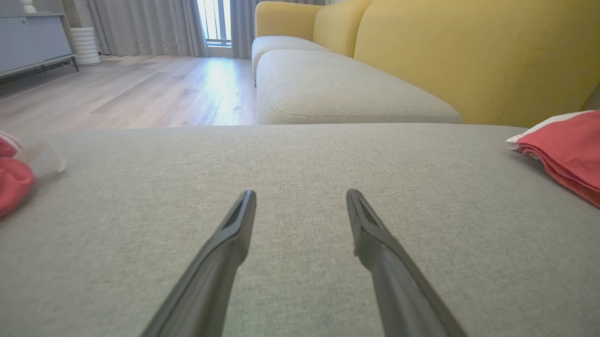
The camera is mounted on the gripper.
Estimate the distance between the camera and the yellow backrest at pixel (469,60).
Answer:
approximately 660 millimeters
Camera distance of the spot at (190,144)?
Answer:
approximately 282 millimeters
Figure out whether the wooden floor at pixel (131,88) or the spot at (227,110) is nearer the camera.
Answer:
the spot at (227,110)
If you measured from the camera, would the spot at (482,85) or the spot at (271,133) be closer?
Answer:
the spot at (271,133)
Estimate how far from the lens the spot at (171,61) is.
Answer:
approximately 2747 millimeters
